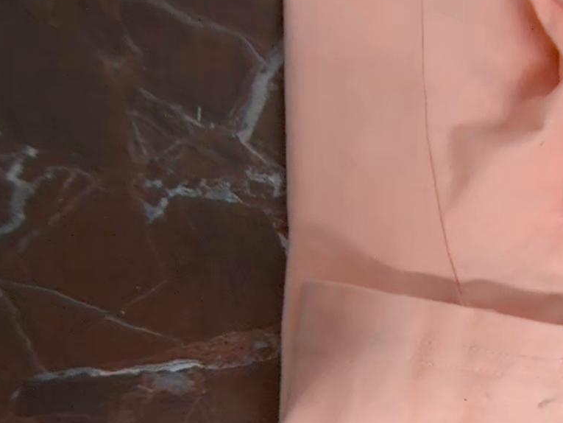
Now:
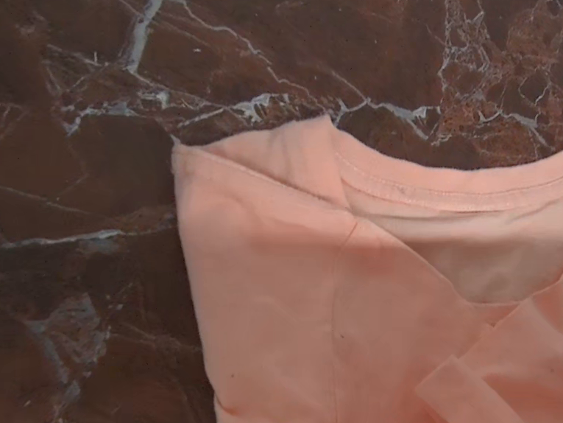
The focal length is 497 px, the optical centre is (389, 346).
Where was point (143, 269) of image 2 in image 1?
[220, 417]
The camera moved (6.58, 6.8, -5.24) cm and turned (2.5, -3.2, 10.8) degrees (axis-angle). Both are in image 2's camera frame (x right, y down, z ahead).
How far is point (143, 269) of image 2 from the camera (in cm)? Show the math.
In image 1: (220, 417)
Lens distortion: small
Corrected for the turn = (220, 417) rotated by (-2.5, 3.2, -10.8) degrees = (267, 465)
Shift in y = 465 − 269 = 196 px
Pixels from centre = 465 − 346 = 119 px
Depth = (focal length × move down − pixels from centre × move ahead) ÷ shift = (497 × 6.8 − 119 × (-5.24)) ÷ 196 = (3379.6 − (-623.56)) ÷ 196 = 4003.16 ÷ 196 = 20.4 cm
